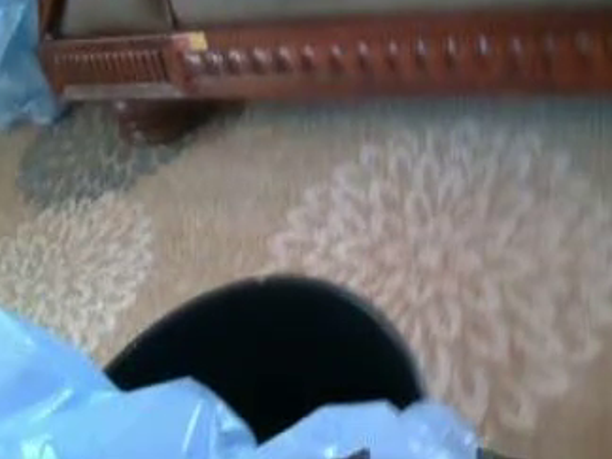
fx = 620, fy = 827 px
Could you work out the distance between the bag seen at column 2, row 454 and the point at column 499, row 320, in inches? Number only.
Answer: 20.1
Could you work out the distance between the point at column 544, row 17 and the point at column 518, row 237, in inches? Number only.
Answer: 7.7
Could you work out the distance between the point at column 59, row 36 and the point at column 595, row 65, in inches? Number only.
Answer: 31.3
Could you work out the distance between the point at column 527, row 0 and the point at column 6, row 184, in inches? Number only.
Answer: 35.3
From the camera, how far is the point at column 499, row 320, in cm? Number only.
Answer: 65.6
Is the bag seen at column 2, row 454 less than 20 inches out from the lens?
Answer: yep
